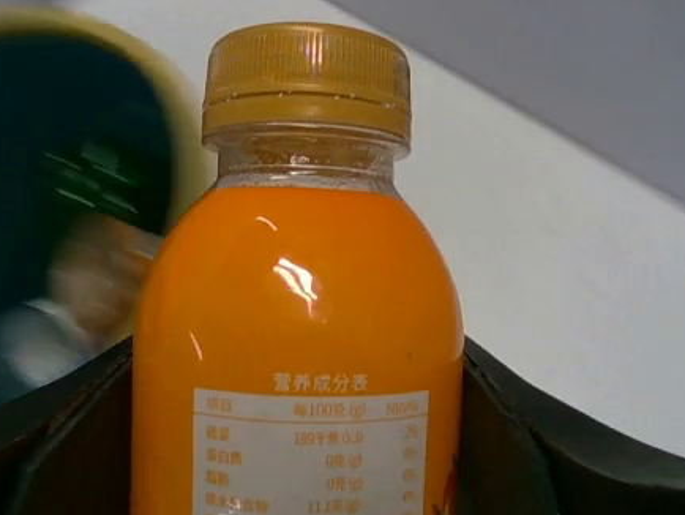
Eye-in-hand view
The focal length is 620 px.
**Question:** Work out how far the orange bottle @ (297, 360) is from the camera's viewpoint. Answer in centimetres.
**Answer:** Roughly 8.8 centimetres from the viewpoint.

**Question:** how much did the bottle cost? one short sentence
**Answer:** I can't tell its price from the photo.

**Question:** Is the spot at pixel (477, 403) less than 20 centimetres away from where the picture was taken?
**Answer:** yes

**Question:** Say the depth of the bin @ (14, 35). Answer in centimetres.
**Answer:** 31.5 centimetres.

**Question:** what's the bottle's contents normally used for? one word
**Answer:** Drinking

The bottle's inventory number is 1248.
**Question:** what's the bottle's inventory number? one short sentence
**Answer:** The bottle's inventory number is 1248.

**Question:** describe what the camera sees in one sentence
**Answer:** A bottle of orange liquid with a gold-coloured cap and a Chinese nutrition label is held between dark gripper fingers, with a blurry round container holding some items behind it on the left.

